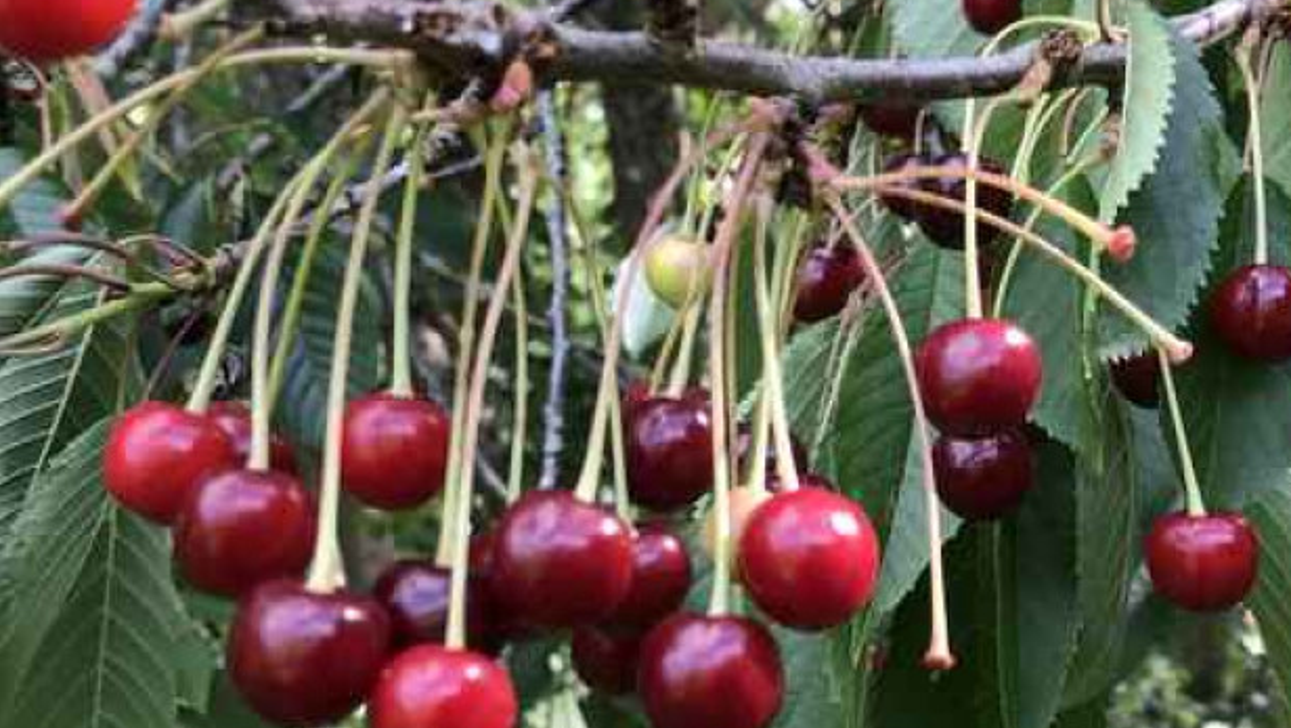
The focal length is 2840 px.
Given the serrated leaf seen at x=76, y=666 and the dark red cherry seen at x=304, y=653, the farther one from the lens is the serrated leaf.
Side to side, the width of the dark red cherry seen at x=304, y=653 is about 17 millimetres.
